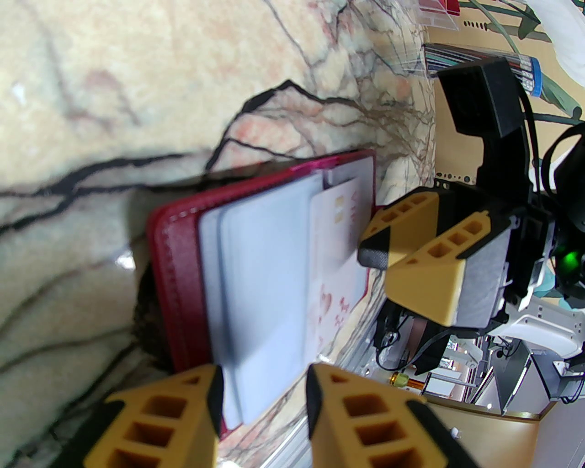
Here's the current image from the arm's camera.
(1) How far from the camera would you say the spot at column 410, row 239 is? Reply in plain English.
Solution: Looking through the camera, the spot at column 410, row 239 is about 16.5 cm away.
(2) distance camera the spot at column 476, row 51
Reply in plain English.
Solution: Measured from the camera, the spot at column 476, row 51 is 31.2 cm away.
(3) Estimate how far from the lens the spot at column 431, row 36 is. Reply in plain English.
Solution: The distance from the camera to the spot at column 431, row 36 is 44.6 cm.
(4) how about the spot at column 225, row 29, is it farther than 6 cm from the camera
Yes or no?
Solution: yes
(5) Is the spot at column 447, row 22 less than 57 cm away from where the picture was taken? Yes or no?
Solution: yes
